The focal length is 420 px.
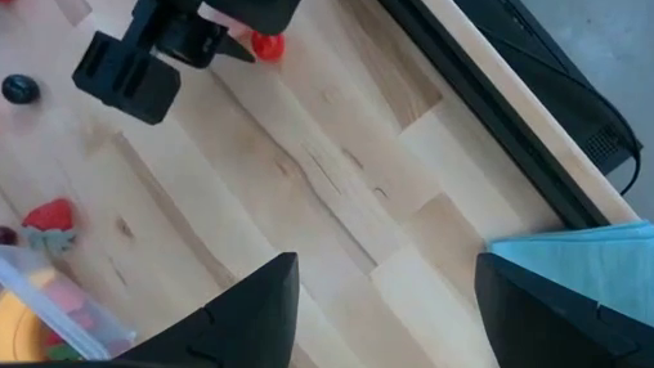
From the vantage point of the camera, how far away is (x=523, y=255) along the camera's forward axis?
287 millimetres

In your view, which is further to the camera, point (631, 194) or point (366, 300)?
point (631, 194)

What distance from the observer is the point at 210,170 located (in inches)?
13.65

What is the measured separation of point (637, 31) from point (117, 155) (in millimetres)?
1258

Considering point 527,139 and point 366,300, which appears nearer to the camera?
point 527,139

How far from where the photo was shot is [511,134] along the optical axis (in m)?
0.288

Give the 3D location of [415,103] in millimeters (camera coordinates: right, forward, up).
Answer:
(67, 316, 61)

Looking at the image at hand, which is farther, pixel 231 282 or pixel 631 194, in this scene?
pixel 631 194

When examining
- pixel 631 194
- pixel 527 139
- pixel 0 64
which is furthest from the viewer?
pixel 631 194

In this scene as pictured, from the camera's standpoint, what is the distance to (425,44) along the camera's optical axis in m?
0.306

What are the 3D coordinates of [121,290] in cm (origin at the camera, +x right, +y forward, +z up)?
(-17.0, 35.8, -8.9)

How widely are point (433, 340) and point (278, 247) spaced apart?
0.452ft

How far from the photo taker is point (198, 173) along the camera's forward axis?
34.9 cm

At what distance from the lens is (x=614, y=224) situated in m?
0.268

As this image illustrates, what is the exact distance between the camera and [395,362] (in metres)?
0.310

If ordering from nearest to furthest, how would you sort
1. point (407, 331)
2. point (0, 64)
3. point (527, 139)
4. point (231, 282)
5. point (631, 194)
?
1. point (527, 139)
2. point (407, 331)
3. point (231, 282)
4. point (0, 64)
5. point (631, 194)

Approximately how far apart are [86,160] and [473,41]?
32.6cm

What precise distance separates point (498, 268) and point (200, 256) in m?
0.293

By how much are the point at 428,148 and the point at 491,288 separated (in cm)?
22.7

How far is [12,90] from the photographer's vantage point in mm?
361

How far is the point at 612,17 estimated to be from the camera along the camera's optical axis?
1061 mm

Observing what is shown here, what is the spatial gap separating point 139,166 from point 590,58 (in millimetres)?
1153

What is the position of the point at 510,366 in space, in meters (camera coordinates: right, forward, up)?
(0.039, 0.086, -0.039)
